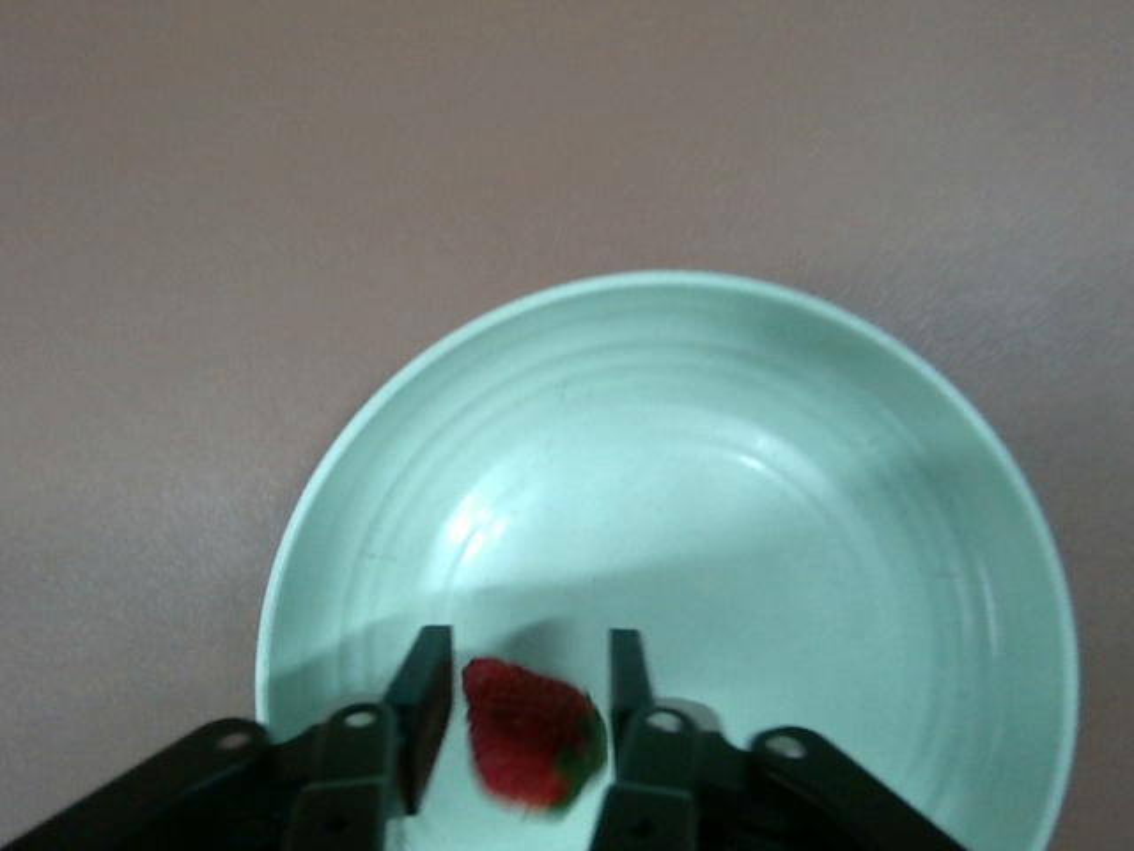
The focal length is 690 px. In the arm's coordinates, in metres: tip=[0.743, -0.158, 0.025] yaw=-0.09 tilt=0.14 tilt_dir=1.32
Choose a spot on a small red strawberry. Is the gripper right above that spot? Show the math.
Small red strawberry: pixel (530, 734)
Going straight down, the gripper lands at: (529, 692)
Offset right in the picture ≈ 0.001 m
Offset up in the picture ≈ -0.001 m
Picture right, in the arm's axes = (cos(yaw), sin(yaw)) = (cos(-0.09), sin(-0.09)) = (0.996, -0.090)
Picture up, in the arm's axes = (-sin(yaw), cos(yaw)) = (0.090, 0.996)
Move = offset right × picture right + offset up × picture up = 0.001 × (0.996, -0.090) + (-0.001) × (0.090, 0.996) = (0.001, -0.001) m
New position = tip + move = (0.743, -0.158) + (0.001, -0.001) = (0.744, -0.159) m
Length of the move = √(0.001² + (-0.001)²) = 0.001 m
Lined up (within 0.02 m)? 0.001 < 0.02, so yes
